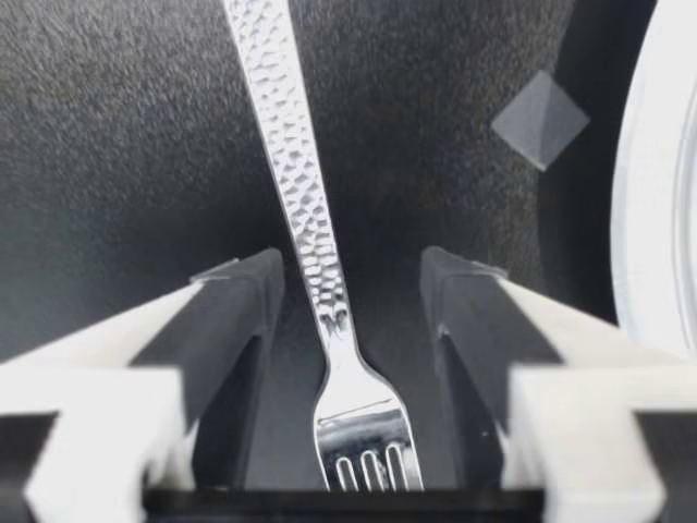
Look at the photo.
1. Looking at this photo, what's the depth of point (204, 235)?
~16.7 cm.
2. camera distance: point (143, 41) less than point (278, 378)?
Yes.
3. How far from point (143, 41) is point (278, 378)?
~8.7 cm.
